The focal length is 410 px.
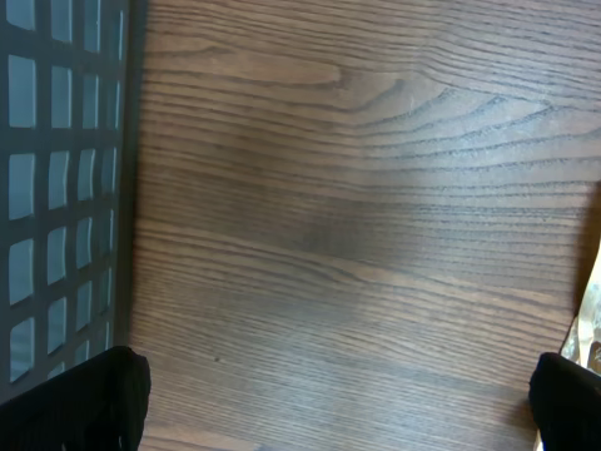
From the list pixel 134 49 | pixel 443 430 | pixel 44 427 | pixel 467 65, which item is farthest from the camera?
pixel 443 430

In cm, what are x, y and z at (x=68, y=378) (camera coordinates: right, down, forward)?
(-4.3, 2.8, 7.8)

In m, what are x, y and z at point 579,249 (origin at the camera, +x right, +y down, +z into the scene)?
(0.183, 0.016, 0.252)

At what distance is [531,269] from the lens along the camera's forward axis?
0.26 meters

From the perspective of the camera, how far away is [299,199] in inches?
10.96

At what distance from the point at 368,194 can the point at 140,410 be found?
19.8 centimetres

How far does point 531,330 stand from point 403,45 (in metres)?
0.21

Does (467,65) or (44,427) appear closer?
(44,427)

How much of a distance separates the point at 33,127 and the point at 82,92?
4.0cm

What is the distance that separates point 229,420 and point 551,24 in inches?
13.93

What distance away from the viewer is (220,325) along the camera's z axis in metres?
0.31

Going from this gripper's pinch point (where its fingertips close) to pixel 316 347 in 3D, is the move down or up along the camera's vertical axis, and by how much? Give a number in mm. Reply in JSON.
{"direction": "down", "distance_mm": 55}

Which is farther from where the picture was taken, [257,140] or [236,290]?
[236,290]

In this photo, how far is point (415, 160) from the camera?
0.26 m

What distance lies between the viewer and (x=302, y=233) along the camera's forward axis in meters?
0.28

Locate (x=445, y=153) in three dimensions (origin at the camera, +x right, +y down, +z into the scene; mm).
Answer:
(94, -46, 256)

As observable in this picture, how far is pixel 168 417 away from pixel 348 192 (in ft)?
0.76

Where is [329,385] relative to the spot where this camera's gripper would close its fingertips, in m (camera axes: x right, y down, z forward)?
(0.015, 0.085, 0.207)

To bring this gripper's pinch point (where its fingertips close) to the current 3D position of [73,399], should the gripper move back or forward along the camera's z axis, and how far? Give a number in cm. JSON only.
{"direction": "back", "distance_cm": 1.8}

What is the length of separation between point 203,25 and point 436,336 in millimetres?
261

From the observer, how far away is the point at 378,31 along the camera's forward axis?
24.9 centimetres

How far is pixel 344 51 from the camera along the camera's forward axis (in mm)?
255

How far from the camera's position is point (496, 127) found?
24.7 centimetres

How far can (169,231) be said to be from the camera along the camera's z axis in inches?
11.78

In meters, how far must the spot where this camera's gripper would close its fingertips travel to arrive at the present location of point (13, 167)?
0.15

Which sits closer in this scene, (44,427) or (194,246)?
(44,427)

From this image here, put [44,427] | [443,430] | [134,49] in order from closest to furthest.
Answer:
1. [44,427]
2. [134,49]
3. [443,430]
